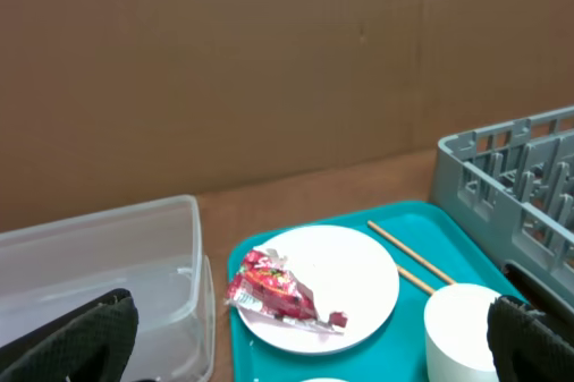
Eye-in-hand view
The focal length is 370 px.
**Question:** How far away from the fingertips is the red wrapper seen at 266,291?
**Answer:** about 0.310 meters

**Question:** If the hand keeps moving straight where it points, how far until the fingertips are level with the plate seen at 339,252?
**Answer:** about 0.314 meters

**Question:** How much lateral travel brings the tool tip in line with the plate seen at 339,252?
**Answer:** right: 0.032 meters

**Question:** How far left or right of the fingertips is the small white cup seen at 457,306?
**Answer:** right: 0.117 meters

**Question:** Is the small white cup seen at 457,306 still farther away than 0.3 meters along the line the tool tip is pointing?
**Answer:** no

